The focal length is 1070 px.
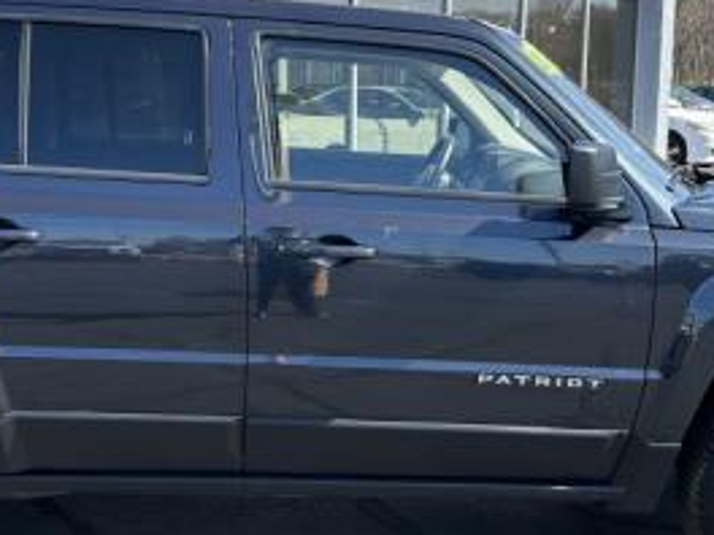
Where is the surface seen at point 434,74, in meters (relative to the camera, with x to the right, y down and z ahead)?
(0.24, -0.61, 3.36)

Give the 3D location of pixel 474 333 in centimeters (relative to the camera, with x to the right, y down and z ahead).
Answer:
(35, 20, 325)

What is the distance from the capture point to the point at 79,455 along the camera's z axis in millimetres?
3333

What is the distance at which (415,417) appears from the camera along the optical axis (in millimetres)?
3307

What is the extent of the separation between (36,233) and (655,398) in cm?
193

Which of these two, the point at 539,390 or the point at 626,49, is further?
the point at 626,49

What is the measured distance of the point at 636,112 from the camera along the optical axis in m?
18.8

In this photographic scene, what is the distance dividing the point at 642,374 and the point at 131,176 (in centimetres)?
166

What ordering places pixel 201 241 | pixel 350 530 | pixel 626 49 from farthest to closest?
pixel 626 49 → pixel 350 530 → pixel 201 241

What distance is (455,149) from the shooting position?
11.0 ft

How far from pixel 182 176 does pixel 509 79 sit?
105cm

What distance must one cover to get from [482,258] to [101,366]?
46.9 inches

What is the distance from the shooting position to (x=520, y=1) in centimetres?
1618

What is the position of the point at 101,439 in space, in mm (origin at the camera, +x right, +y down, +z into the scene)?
(-793, 531, 3308)

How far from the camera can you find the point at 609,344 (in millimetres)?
3287

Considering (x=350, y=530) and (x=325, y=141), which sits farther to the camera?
(x=350, y=530)

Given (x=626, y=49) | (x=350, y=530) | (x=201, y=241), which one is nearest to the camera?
(x=201, y=241)

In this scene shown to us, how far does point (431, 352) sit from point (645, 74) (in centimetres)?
1683

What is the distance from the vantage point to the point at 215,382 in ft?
10.7

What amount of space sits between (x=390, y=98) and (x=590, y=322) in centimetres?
94

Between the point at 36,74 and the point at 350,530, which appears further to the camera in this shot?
the point at 350,530

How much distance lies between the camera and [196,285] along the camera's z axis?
3174 mm

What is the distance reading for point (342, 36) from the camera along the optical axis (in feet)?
11.0
